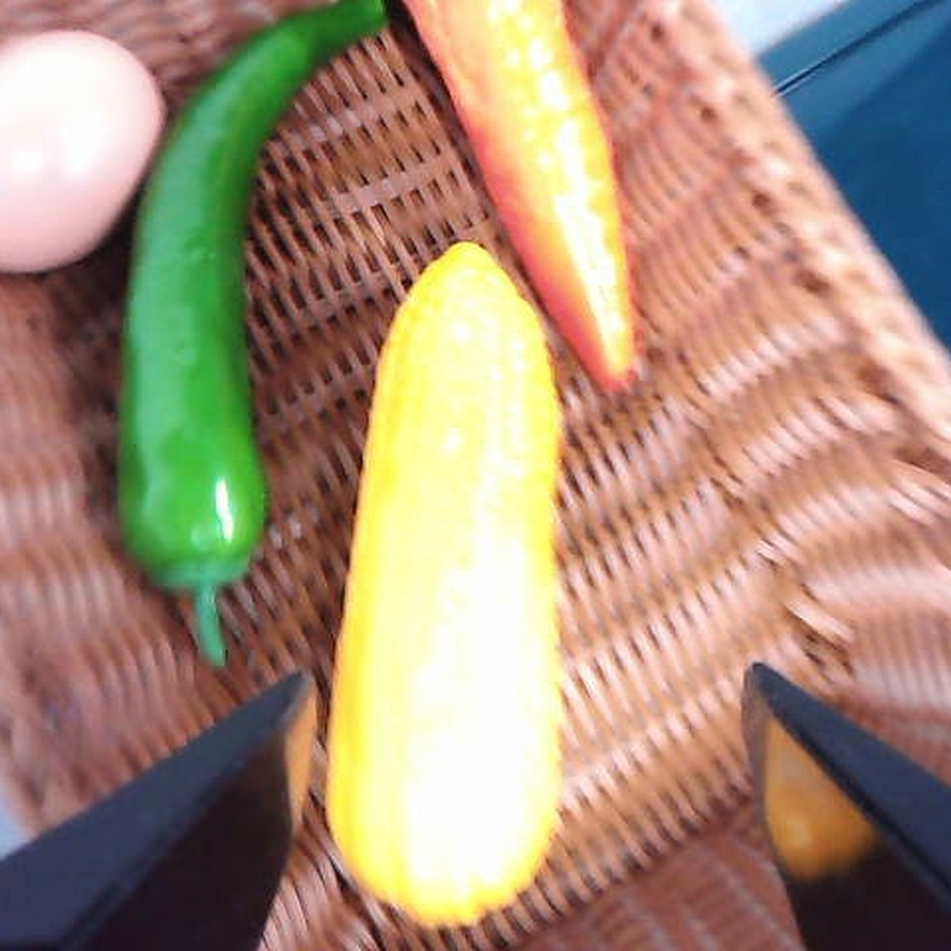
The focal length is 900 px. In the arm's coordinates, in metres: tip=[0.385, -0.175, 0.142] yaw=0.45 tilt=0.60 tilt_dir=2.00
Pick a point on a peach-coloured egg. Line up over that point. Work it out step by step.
Peach-coloured egg: at (40, 149)
Going straight down, the gripper lands at: (534, 693)
Error right in the image ≈ -0.110 m
Error up in the image ≈ 0.120 m
Image right, in the arm's axes = (cos(yaw), sin(yaw)) = (cos(0.45), sin(0.45)) = (0.900, 0.435)
Image up, in the arm's axes = (-sin(yaw), cos(yaw)) = (-0.435, 0.900)
Move = error right × image right + error up × image up = -0.110 × (0.900, 0.435) + 0.120 × (-0.435, 0.900) = (-0.151, 0.060) m
Target = tip + move = (0.385, -0.175) + (-0.151, 0.060) = (0.234, -0.115) m
Distance to move = √((-0.151)² + 0.060²) = 0.162 m
Lined up to begin with (within 0.02 m)? 0.162 ≥ 0.02, so no
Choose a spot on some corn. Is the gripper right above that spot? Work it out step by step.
Corn: at (448, 597)
Going straight down, the gripper lands at: (534, 693)
Error right in the image ≈ -0.017 m
Error up in the image ≈ 0.019 m
Image right, in the arm's axes = (cos(yaw), sin(yaw)) = (cos(0.45), sin(0.45)) = (0.900, 0.435)
Image up, in the arm's axes = (-sin(yaw), cos(yaw)) = (-0.435, 0.900)
Move = error right × image right + error up × image up = -0.017 × (0.900, 0.435) + 0.019 × (-0.435, 0.900) = (-0.024, 0.010) m
Target = tip + move = (0.385, -0.175) + (-0.024, 0.010) = (0.361, -0.165) m
Distance to move = √((-0.024)² + 0.010²) = 0.026 m
Lined up (within 0.02 m)? 0.026 ≥ 0.02, so no
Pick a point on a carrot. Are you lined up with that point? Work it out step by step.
Carrot: at (537, 161)
Going straight down, the gripper lands at: (534, 693)
Error right in the image ≈ 0.002 m
Error up in the image ≈ 0.121 m
Image right, in the arm's axes = (cos(yaw), sin(yaw)) = (cos(0.45), sin(0.45)) = (0.900, 0.435)
Image up, in the arm's axes = (-sin(yaw), cos(yaw)) = (-0.435, 0.900)
Move = error right × image right + error up × image up = 0.002 × (0.900, 0.435) + 0.121 × (-0.435, 0.900) = (-0.051, 0.110) m
Target = tip + move = (0.385, -0.175) + (-0.051, 0.110) = (0.334, -0.065) m
Distance to move = √((-0.051)² + 0.110²) = 0.121 m
Lined up (within 0.02 m)? 0.121 ≥ 0.02, so no
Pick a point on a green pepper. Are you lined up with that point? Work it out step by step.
Green pepper: at (183, 379)
Going straight down, the gripper lands at: (534, 693)
Error right in the image ≈ -0.078 m
Error up in the image ≈ 0.070 m
Image right, in the arm's axes = (cos(yaw), sin(yaw)) = (cos(0.45), sin(0.45)) = (0.900, 0.435)
Image up, in the arm's axes = (-sin(yaw), cos(yaw)) = (-0.435, 0.900)
Move = error right × image right + error up × image up = -0.078 × (0.900, 0.435) + 0.070 × (-0.435, 0.900) = (-0.101, 0.029) m
Target = tip + move = (0.385, -0.175) + (-0.101, 0.029) = (0.284, -0.146) m
Distance to move = √((-0.101)² + 0.029²) = 0.105 m
Lined up (within 0.02 m)? 0.105 ≥ 0.02, so no
